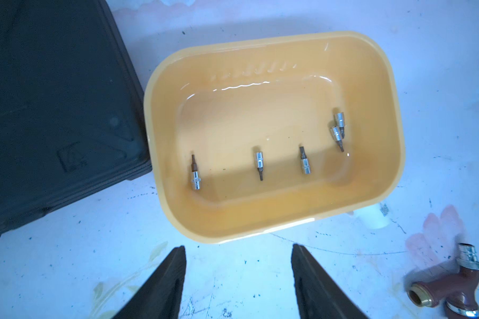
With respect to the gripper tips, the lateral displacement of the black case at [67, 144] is 137 mm left.
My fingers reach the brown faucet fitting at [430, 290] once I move 255 mm right, 169 mm down and 73 mm forward.
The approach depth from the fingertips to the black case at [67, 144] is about 70 mm.
